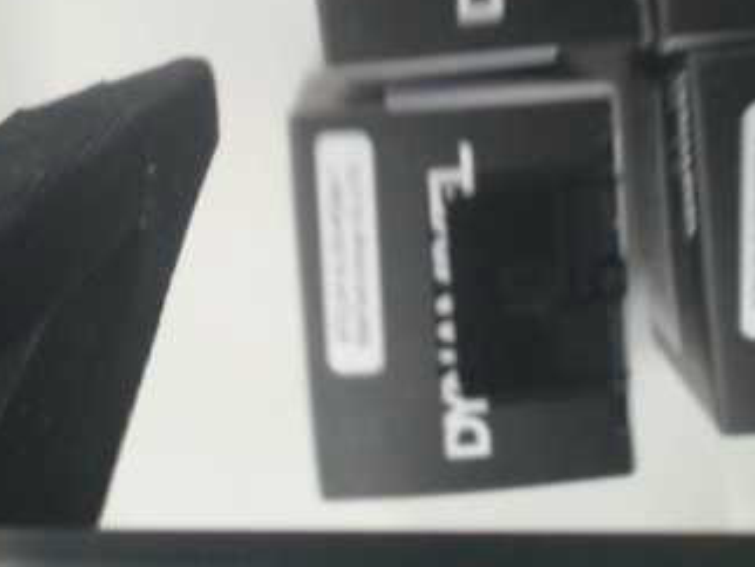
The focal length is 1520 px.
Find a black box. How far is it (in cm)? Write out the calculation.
Pixel: (453, 205)
Endpoints: (452, 84), (470, 489)
Apparent span = √((470 − 452)² + (489 − 84)²) = 405 px
True span ≈ 6.0 cm
Distance from the camera = focal length × true span ÷ apparent span = 1520 × 6.0 ÷ 405 = 22.5 cm
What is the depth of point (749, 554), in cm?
7.4
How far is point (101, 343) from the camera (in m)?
0.130
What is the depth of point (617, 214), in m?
0.224
